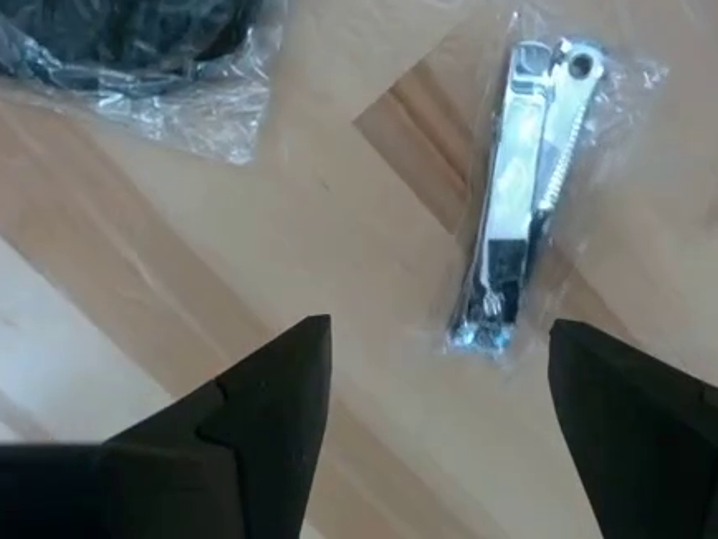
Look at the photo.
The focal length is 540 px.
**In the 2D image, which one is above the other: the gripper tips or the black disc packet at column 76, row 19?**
the black disc packet at column 76, row 19

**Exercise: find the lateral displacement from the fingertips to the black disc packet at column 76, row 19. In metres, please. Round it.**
left by 0.08

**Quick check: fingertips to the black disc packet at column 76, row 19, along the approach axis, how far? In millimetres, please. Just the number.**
34

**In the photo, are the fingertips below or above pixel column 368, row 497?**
above

